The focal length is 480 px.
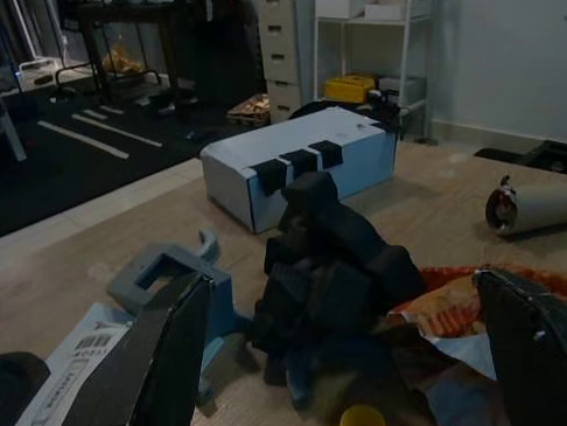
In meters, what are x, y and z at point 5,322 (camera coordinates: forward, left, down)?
(0.348, 0.197, 0.078)

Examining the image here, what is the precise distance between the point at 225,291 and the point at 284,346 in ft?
0.16

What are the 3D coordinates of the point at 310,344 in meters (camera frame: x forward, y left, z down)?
(0.275, -0.016, 0.077)

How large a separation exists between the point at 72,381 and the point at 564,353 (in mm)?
240

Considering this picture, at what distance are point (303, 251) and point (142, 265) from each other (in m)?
0.11

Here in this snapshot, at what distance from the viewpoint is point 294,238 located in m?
0.29

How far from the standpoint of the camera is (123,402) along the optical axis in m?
0.07

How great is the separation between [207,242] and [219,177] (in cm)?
7.7

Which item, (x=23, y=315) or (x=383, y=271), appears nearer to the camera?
(x=383, y=271)

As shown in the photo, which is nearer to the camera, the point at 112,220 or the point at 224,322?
the point at 224,322

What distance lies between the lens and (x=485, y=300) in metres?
0.10

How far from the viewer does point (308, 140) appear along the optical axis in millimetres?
467

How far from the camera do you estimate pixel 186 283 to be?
98 mm

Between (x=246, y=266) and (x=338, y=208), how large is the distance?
0.466 feet

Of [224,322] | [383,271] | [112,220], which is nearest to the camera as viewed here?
[383,271]

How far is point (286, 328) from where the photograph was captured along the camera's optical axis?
0.865 ft

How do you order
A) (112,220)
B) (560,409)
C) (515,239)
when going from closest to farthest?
(560,409) < (515,239) < (112,220)

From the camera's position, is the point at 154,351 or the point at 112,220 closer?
the point at 154,351

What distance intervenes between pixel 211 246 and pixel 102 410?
0.33 m

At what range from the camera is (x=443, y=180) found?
494 millimetres

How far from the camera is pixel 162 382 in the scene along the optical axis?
0.248 ft

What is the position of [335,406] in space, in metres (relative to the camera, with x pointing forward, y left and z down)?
(0.257, -0.028, 0.106)

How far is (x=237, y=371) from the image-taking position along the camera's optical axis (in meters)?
0.29
